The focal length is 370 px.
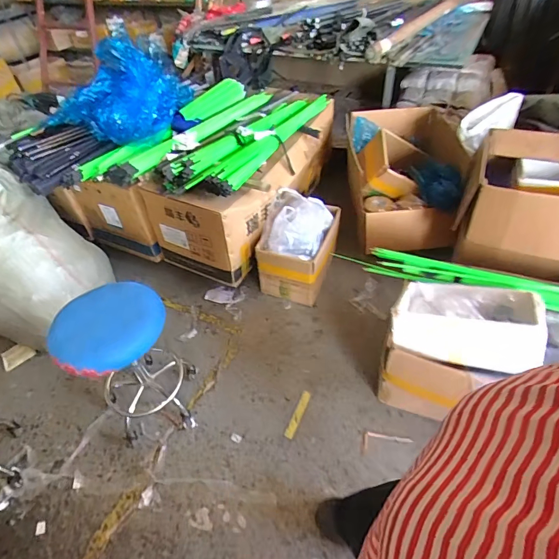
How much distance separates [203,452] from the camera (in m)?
1.293

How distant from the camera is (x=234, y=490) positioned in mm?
1204

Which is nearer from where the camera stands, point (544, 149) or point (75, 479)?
point (75, 479)

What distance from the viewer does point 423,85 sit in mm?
2394

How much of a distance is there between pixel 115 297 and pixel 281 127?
44.85 inches

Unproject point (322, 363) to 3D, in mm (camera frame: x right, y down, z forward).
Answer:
(175, 342, 1521)

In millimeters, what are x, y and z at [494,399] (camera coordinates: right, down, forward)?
(163, 90, 282)

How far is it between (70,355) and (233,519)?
69.8 cm

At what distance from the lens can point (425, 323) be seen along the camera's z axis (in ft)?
3.664

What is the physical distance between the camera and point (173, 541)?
3.701 feet

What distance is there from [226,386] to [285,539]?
0.555 metres

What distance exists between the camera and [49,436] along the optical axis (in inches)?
54.04

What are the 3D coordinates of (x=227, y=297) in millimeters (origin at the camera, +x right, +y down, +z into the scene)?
(-250, 86, 1789)

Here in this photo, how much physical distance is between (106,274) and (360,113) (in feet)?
5.094

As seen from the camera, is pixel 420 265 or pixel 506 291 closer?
pixel 506 291

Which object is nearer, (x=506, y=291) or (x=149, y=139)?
(x=506, y=291)

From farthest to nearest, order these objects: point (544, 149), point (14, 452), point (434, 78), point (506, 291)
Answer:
point (434, 78) > point (544, 149) > point (14, 452) > point (506, 291)

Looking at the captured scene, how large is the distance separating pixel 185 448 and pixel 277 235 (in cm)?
91.7

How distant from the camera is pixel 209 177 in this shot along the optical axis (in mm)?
1460

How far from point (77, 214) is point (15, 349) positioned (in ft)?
2.384

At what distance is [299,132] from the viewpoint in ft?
6.215

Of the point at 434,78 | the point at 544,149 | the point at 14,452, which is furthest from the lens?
the point at 434,78

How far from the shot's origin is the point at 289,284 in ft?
5.488
